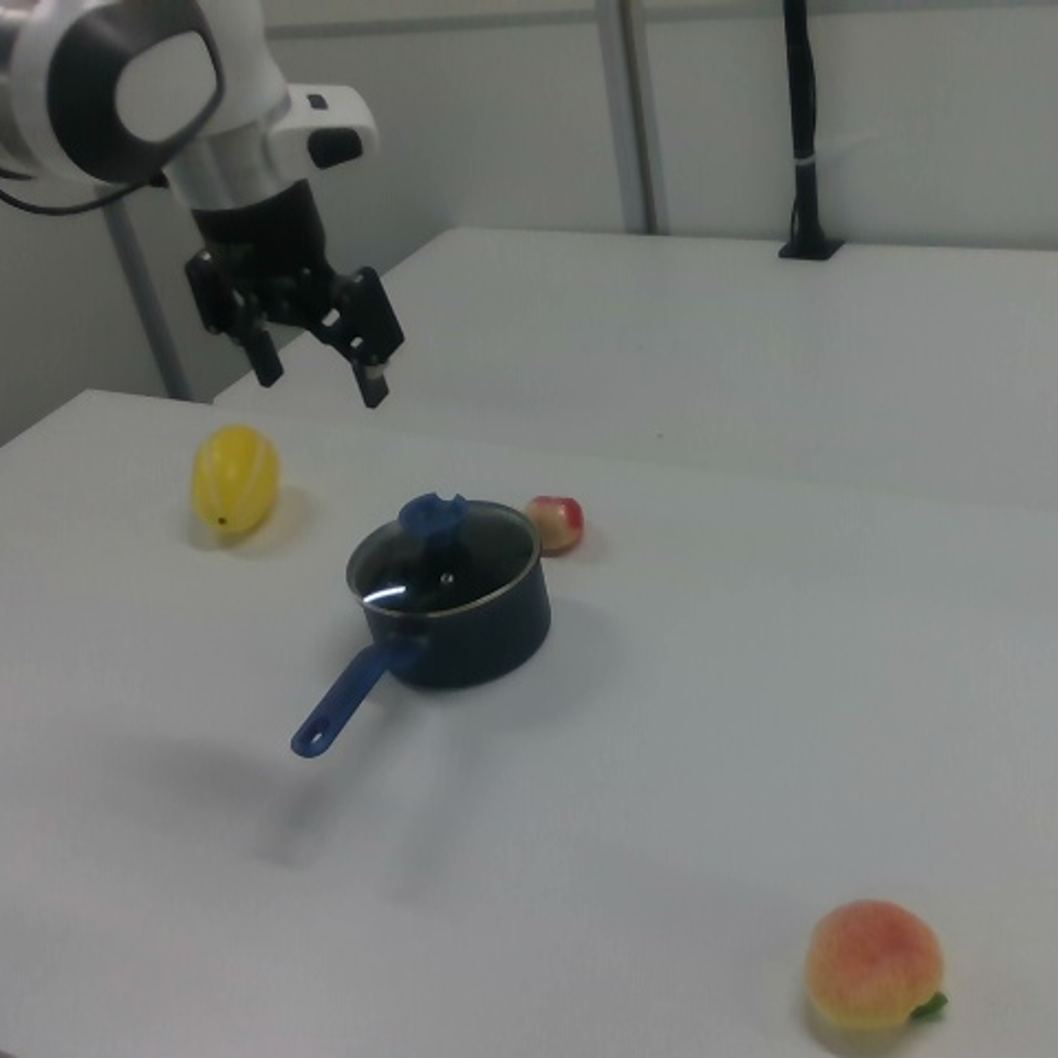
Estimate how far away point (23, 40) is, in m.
0.671
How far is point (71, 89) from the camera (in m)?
0.666
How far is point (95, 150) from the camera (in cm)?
68.5
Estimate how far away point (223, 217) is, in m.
0.828
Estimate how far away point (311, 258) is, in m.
0.856
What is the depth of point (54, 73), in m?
0.663
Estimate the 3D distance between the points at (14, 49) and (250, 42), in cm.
13.4
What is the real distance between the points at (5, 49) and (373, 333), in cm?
27.4
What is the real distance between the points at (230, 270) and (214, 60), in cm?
15.4
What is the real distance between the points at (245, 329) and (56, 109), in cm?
26.1
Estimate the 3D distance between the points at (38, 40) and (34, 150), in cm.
5.5
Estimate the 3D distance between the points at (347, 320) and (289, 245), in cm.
7.2
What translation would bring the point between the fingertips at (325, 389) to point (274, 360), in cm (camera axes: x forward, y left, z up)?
1.2, 3.9, 2.2
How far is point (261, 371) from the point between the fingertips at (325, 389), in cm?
4.8
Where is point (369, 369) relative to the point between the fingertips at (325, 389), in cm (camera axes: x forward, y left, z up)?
-4.9, -4.0, 0.8
